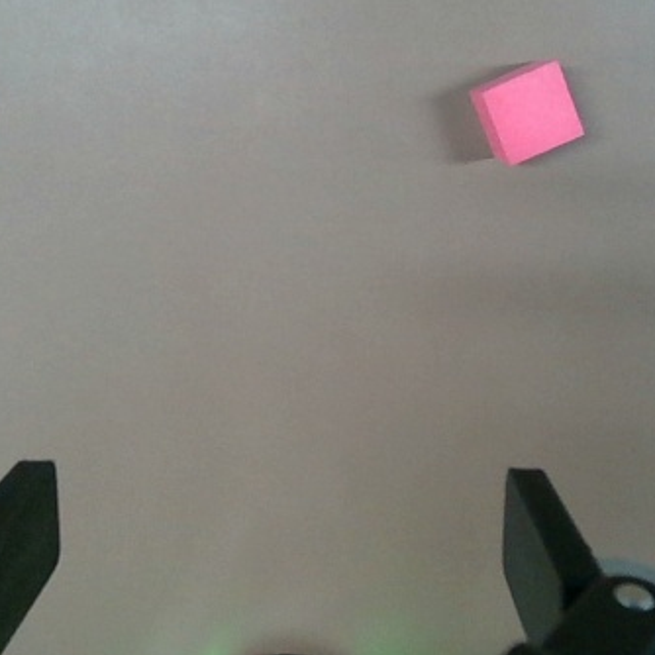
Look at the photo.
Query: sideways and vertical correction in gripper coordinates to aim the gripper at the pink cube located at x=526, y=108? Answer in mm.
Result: right by 154 mm and up by 112 mm
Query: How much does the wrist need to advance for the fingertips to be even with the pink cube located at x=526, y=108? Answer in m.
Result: 0.41 m
